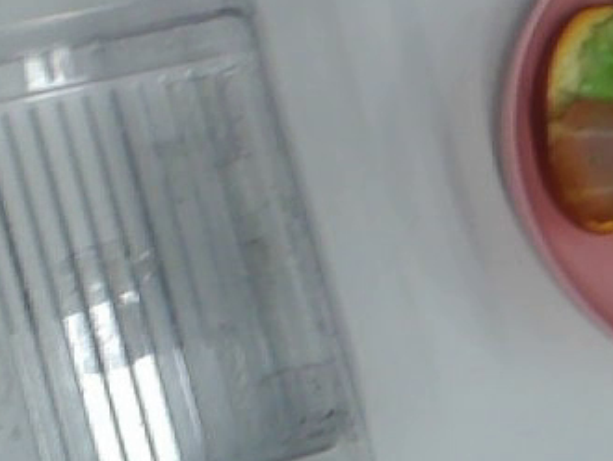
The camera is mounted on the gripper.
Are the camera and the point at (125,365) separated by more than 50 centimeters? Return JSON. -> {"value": false}
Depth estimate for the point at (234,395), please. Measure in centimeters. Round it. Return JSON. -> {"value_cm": 38}
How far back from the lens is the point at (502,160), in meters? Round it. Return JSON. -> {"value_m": 0.39}
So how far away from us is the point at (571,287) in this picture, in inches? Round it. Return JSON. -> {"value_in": 15}
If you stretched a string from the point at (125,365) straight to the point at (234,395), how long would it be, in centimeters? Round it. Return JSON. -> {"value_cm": 5}
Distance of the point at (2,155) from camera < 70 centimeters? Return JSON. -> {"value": true}
